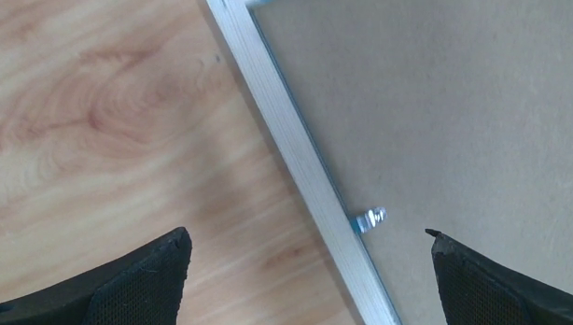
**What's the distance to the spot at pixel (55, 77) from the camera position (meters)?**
0.205 m

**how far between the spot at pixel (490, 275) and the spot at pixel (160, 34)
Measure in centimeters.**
17.7 cm

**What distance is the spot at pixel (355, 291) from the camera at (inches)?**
7.8 in

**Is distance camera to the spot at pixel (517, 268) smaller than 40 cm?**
yep

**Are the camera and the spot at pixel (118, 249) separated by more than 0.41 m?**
nope

